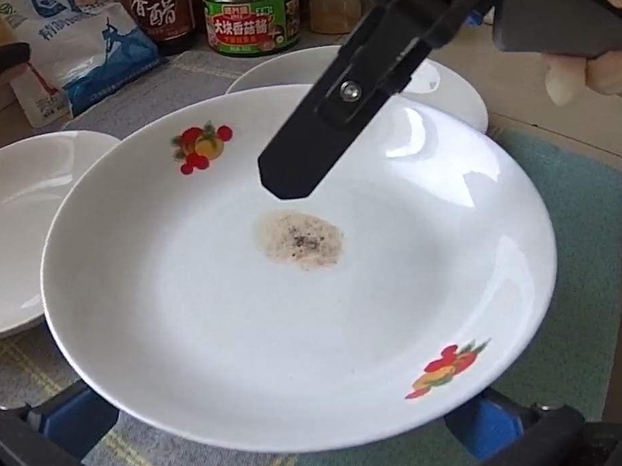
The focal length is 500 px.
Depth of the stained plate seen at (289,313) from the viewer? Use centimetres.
About 16.3 centimetres
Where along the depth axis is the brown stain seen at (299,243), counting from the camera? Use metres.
About 0.187 metres
